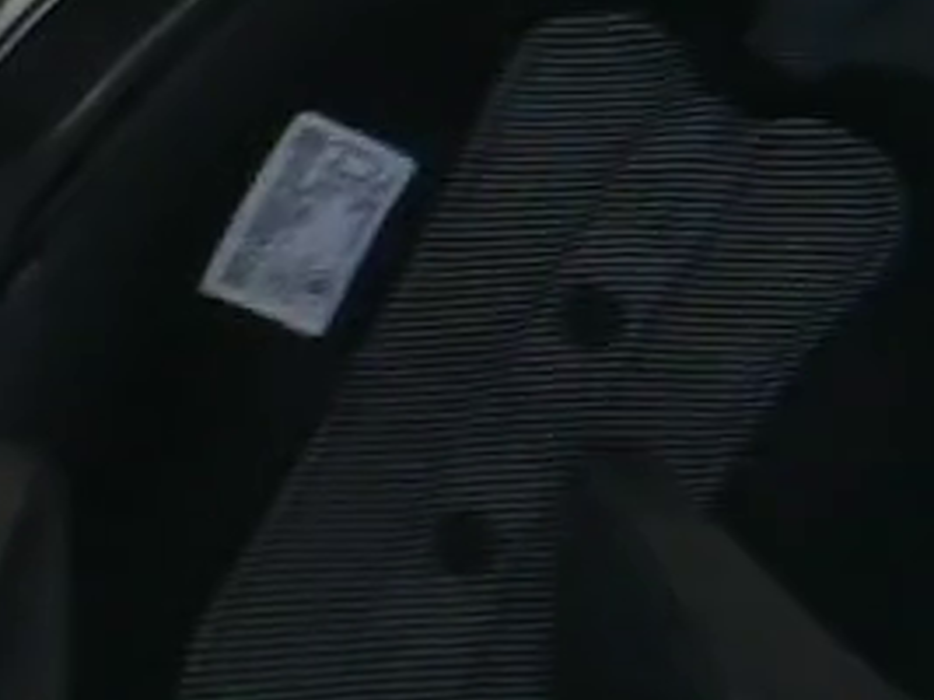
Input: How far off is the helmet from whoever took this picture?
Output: Roughly 30.4 centimeters
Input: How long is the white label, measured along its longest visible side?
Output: Roughly 3.8 centimeters
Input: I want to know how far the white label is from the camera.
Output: Roughly 32.2 centimeters
